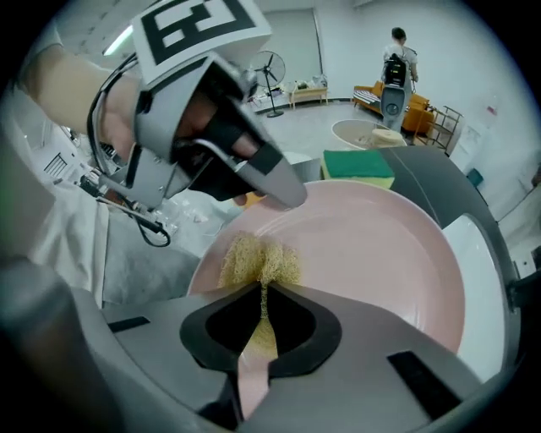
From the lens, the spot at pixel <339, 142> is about 0.7 m away.
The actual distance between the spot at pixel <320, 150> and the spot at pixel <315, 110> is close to 1.7 m.
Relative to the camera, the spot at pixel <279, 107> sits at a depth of 2.6 m.
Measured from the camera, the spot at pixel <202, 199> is 1.4 m away.
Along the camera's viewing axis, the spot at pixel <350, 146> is 0.7 m out.
